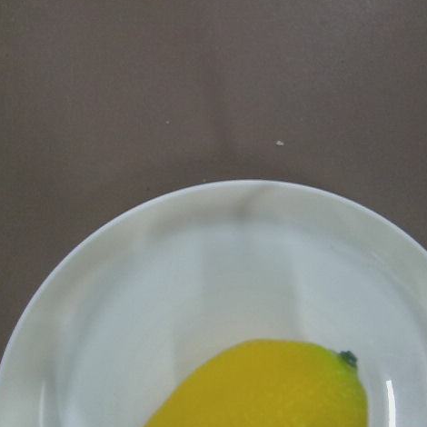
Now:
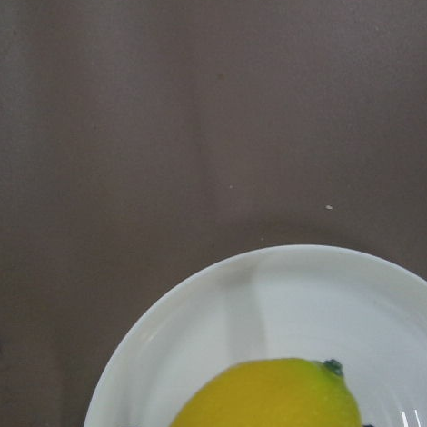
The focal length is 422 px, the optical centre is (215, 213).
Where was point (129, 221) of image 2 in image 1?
[51, 161]
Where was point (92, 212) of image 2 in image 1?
[8, 152]
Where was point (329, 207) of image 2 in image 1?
[280, 143]
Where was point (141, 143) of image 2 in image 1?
[63, 71]
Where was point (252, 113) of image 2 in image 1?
[190, 35]
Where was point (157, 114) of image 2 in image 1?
[81, 38]
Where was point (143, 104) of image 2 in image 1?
[64, 27]
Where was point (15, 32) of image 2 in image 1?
out of view
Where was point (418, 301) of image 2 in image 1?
[378, 243]
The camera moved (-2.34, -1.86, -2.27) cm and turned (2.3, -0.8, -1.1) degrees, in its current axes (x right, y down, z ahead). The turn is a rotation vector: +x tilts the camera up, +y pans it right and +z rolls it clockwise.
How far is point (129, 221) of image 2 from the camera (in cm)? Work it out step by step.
Same point in image 1: (51, 161)
Lens distortion: small
Corrected for the turn = (51, 161) rotated by (-2.3, 0.8, 1.1) degrees = (59, 175)
Shift in x = 59 - 129 = -70 px
Pixels from centre = 59 - 215 = -156 px
Depth = (focal length * move right - pixels from centre * move ahead) / shift = (422 * (-2.34) - (-156) * (-2.27)) / (-70) = (-987.48 - 354.12) / (-70) = -1341.6 / (-70) = 19.2 cm
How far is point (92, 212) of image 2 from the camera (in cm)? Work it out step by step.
Same point in image 1: (8, 152)
Lens distortion: small
Corrected for the turn = (8, 152) rotated by (-2.3, 0.8, 1.1) degrees = (17, 166)
Shift in x = 17 - 92 = -75 px
Pixels from centre = 17 - 215 = -198 px
Depth = (focal length * move right - pixels from centre * move ahead) / shift = (422 * (-2.34) - (-198) * (-2.27)) / (-75) = (-987.48 - 449.46) / (-75) = -1436.94 / (-75) = 19.2 cm
